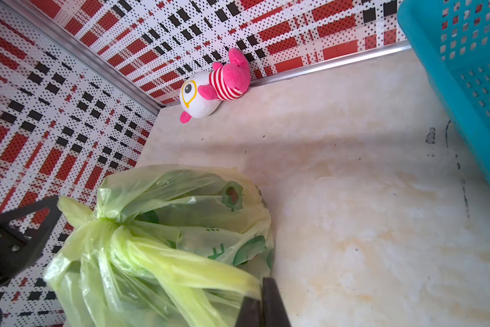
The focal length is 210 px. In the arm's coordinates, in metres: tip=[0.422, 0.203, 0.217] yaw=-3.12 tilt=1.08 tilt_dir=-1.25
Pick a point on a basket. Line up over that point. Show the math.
Basket: at (482, 41)
Spot straight below the gripper: (343, 308)
Offset right in the image ≈ 0.229 m
Offset up in the image ≈ 0.268 m
Image right, in the arm's axes = (cos(yaw), sin(yaw)) = (cos(-3.12), sin(-3.12)) = (-1.000, -0.022)
Image up, in the arm's axes = (-sin(yaw), cos(yaw)) = (0.022, -1.000)
Move = offset right × image right + offset up × image up = 0.229 × (-1.000, -0.022) + 0.268 × (0.022, -1.000) = (-0.223, -0.273) m
Target = tip + move = (0.422, 0.203) + (-0.223, -0.273) = (0.199, -0.070) m
Distance to move = √((-0.223)² + (-0.273)²) = 0.353 m
Lined up already (within 0.02 m)? 0.353 ≥ 0.02, so no
